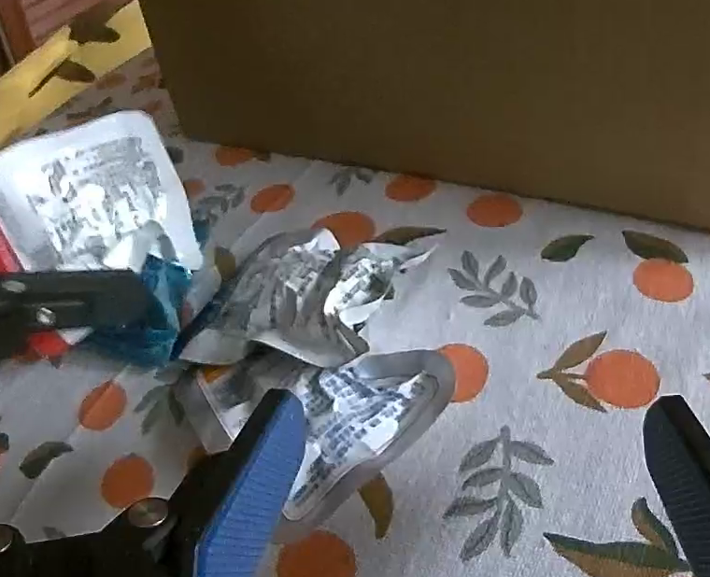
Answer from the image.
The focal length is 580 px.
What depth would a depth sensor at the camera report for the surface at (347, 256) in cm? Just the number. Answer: 16.6
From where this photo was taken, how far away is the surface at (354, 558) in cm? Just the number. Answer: 13.1
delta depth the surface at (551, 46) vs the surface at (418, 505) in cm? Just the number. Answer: 2.4
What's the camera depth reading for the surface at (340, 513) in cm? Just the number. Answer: 14.1
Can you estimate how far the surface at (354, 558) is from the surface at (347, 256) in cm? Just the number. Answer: 8.3
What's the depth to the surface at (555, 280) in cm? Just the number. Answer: 18.1
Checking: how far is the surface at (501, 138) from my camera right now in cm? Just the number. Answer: 20.0
